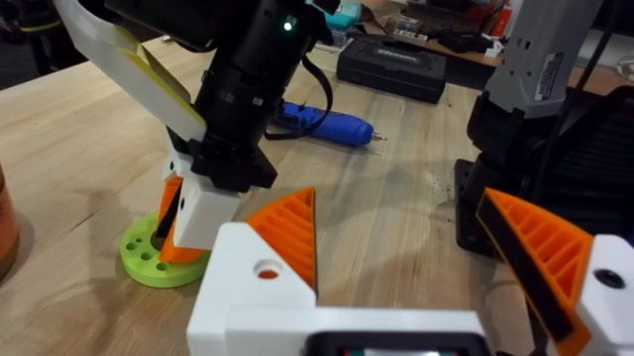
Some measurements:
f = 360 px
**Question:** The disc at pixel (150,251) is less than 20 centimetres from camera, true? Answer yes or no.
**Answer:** No

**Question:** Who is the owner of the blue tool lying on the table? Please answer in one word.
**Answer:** Unknown

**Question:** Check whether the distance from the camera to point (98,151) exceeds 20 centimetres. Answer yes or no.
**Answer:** Yes

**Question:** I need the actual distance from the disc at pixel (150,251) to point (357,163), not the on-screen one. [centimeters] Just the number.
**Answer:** 31.0

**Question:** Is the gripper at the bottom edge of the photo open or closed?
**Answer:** The gripper is open.

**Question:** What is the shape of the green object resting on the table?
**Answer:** Round and flat

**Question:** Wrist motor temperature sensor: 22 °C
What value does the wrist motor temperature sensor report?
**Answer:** The wrist motor temperature sensor reports 22 °C.

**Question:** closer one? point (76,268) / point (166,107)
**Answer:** point (166,107)

